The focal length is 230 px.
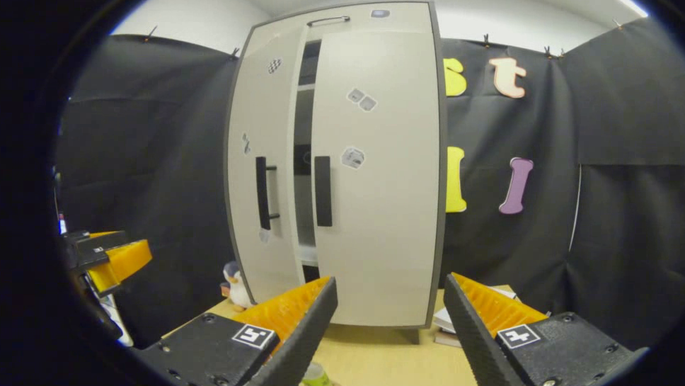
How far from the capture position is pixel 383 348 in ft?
1.735

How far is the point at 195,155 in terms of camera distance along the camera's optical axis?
109.5cm

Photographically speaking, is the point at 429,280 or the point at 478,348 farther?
the point at 429,280

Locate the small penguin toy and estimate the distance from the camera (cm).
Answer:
(236, 286), 69.8 cm

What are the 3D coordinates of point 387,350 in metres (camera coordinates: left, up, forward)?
(-0.105, -0.543, 0.522)

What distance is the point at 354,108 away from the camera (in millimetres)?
414

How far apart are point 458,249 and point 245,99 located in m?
1.074

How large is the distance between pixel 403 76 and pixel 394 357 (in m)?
0.819

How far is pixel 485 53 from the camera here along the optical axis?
2.464 feet

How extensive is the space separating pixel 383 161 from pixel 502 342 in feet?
1.283

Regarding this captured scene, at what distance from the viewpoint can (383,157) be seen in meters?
0.417

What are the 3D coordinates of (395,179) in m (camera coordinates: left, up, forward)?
(-0.100, 0.029, 0.418)

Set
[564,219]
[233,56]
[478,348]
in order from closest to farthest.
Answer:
1. [478,348]
2. [564,219]
3. [233,56]

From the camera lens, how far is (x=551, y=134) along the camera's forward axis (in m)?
0.684

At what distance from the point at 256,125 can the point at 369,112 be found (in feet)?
0.792

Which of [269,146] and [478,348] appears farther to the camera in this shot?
[269,146]

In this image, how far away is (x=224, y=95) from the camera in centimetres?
111.1

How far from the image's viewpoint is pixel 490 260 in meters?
0.900
